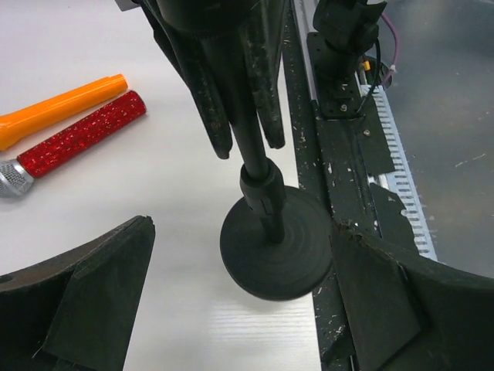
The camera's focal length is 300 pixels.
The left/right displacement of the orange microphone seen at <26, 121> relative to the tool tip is 31.3 cm to the left.
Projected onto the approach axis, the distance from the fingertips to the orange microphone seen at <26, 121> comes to 27.0 cm.
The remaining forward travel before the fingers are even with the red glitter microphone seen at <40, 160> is 20.4 cm.
